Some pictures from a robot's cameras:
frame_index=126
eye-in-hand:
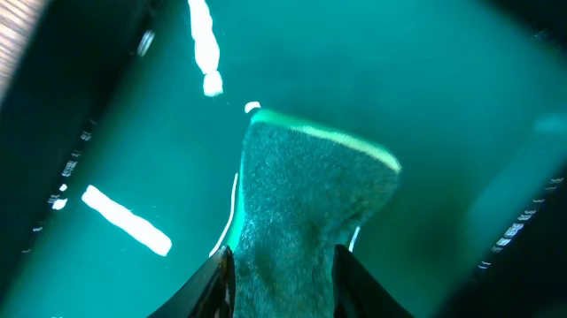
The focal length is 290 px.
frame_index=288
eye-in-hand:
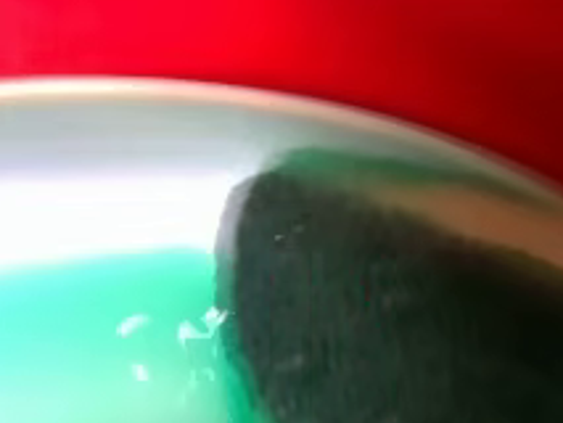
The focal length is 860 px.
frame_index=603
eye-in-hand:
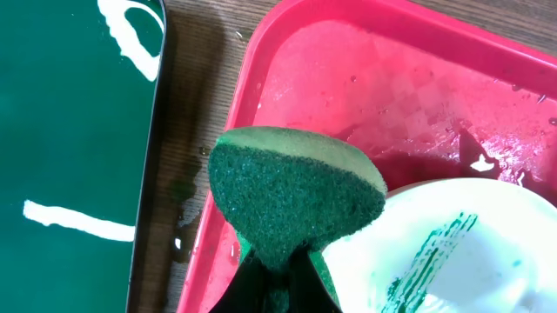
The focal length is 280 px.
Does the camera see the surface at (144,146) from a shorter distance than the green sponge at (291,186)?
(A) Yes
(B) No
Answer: (B) No
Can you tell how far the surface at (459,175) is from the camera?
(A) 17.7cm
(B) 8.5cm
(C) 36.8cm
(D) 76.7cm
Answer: (A) 17.7cm
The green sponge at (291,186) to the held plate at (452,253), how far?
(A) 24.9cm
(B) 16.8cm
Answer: (B) 16.8cm
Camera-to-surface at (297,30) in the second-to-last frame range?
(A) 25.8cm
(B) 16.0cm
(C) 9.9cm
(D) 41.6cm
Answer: (C) 9.9cm
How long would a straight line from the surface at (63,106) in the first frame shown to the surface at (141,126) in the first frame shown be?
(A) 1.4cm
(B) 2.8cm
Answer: (B) 2.8cm
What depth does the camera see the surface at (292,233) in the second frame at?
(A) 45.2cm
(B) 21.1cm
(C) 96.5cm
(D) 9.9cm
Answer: (D) 9.9cm
